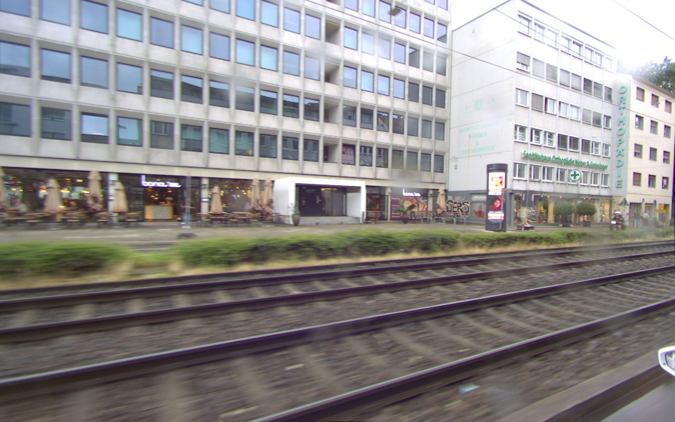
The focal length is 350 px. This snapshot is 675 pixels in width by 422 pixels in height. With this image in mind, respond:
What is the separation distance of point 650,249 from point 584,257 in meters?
5.86

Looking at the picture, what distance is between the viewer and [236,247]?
8025mm

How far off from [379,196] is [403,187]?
3.23 meters

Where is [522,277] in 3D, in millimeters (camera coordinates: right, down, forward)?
(4327, 1449, 8188)

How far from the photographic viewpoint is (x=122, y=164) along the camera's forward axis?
2247 centimetres

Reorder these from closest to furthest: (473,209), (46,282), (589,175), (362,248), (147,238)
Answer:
(46,282)
(362,248)
(147,238)
(473,209)
(589,175)

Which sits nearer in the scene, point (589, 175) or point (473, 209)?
point (473, 209)

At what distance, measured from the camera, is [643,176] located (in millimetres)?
42787

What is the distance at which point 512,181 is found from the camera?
31.9 m

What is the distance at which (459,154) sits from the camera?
3620 centimetres

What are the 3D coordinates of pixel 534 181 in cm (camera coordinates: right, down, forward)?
(1892, -300, 3368)

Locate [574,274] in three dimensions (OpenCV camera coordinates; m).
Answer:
(5.83, 1.45, 8.61)

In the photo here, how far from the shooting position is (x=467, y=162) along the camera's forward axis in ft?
116

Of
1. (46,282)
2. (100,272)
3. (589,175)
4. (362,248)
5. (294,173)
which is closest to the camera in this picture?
(46,282)

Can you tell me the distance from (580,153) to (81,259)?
44.9 metres

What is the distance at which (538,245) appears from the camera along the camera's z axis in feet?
45.0

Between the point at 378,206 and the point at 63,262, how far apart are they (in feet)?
93.8

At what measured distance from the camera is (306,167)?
95.3ft

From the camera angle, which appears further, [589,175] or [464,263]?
[589,175]

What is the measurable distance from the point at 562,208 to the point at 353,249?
1252 inches

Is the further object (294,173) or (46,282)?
(294,173)

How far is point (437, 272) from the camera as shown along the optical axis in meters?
8.89

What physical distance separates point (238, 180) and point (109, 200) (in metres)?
11.0
